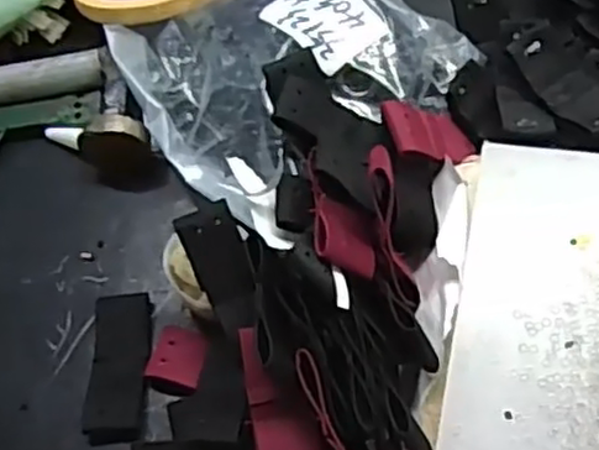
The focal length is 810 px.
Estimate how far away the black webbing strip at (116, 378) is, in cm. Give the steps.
Edges: (125, 294), (110, 443)
True size ≈ 6.9 cm
Size in pixels = √((125 − 110)² + (443 − 294)²) = 150 px
Depth = focal length × true size ÷ size in pixels = 810 × 6.9 ÷ 150 = 37.3 cm
